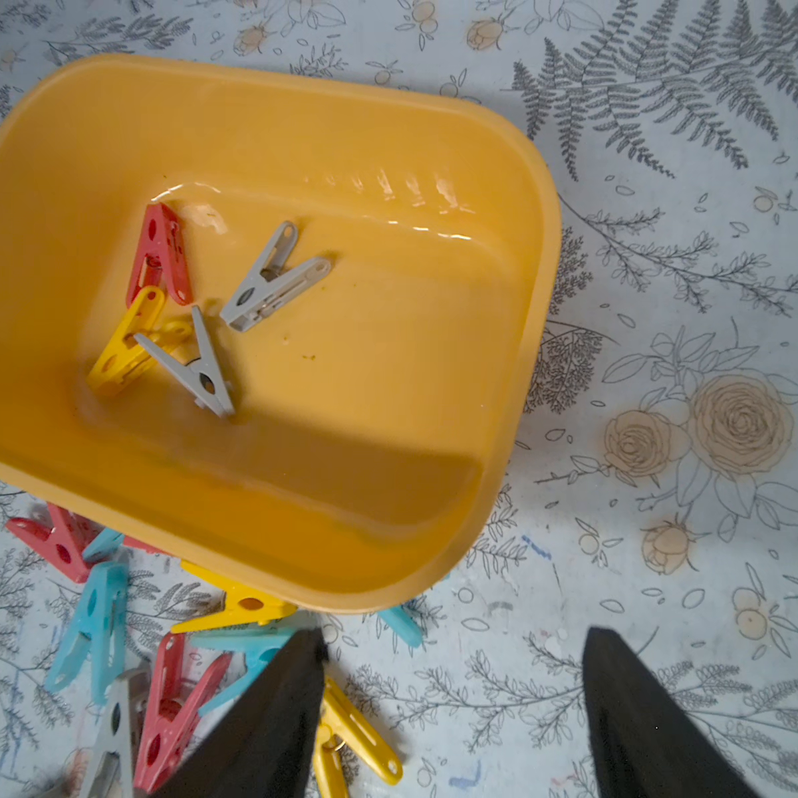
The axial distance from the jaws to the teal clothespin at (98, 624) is 7.5 centimeters.
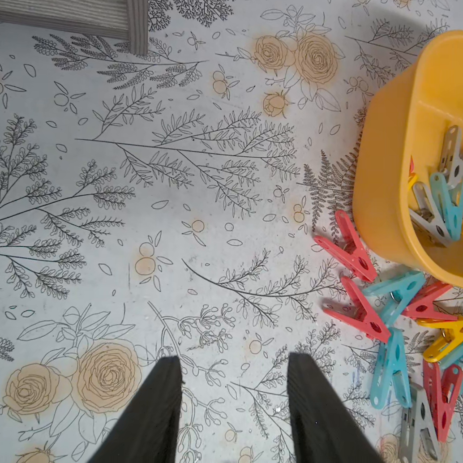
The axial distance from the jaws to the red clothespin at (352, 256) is 11.9 centimeters.
